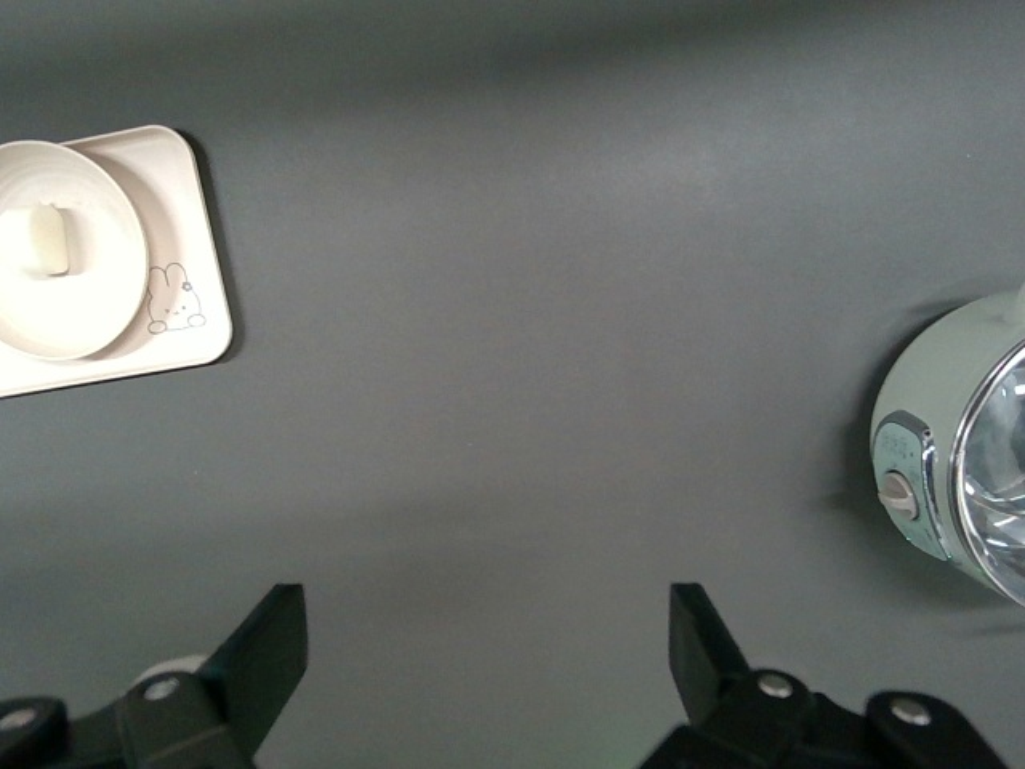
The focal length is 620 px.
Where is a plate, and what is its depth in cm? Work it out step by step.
Position in the image: (61, 316)
Endpoints: (74, 151), (74, 358)
Span in the image = 358 - 151 = 207 px
Real span ~ 19.6 cm
Distance from the camera = focal length * real span / span in the image = 620 * 19.6 / 207 = 58.7 cm
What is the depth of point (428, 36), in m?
0.544
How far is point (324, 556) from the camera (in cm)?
62.6
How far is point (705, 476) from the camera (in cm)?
58.8
